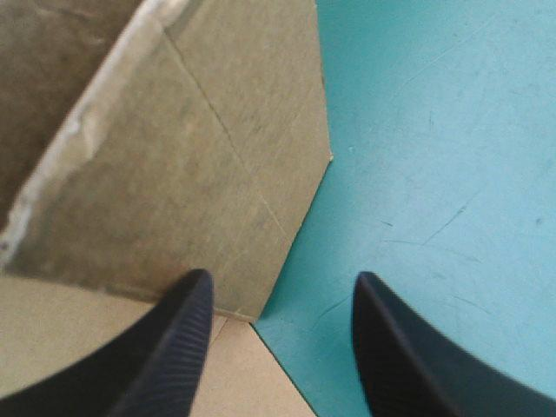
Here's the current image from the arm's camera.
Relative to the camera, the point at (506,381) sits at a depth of 7 cm.
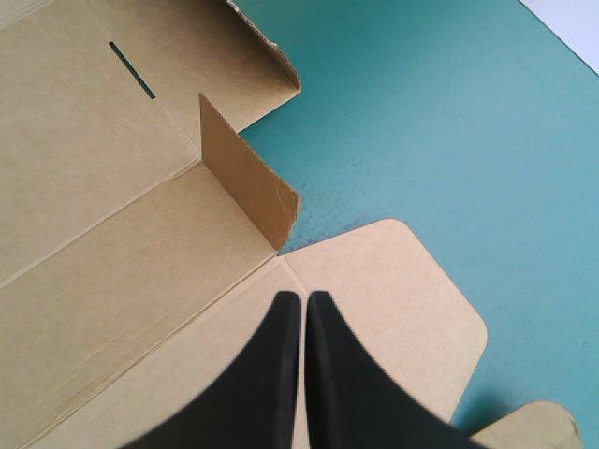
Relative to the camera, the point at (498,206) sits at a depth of 39 cm.
